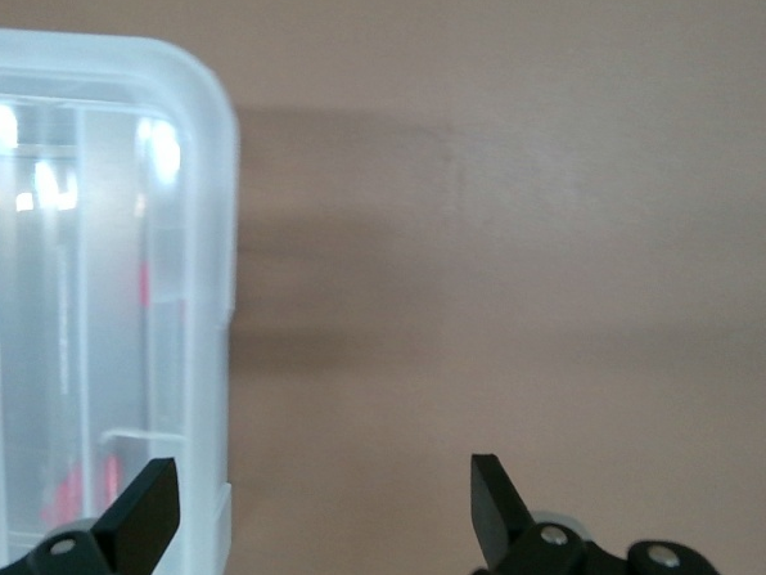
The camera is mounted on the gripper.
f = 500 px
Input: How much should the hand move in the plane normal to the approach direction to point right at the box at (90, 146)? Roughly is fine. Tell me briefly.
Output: It's 0.17 m left and 0.13 m up.
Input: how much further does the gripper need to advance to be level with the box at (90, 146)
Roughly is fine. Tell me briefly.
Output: Approximately 0.19 m.
